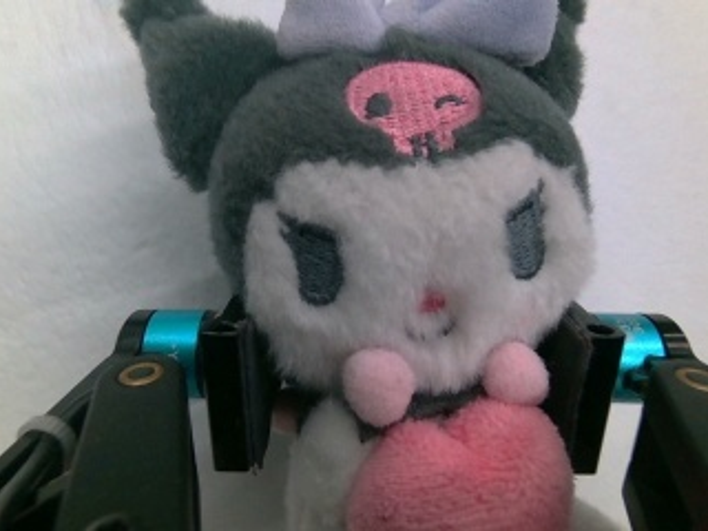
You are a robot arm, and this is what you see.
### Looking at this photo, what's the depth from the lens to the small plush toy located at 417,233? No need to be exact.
Looks like 54mm.

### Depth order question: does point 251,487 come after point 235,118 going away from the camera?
yes

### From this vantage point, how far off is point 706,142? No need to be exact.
Roughly 146mm from the viewpoint.

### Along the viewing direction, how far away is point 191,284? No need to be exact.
It's 120mm away.

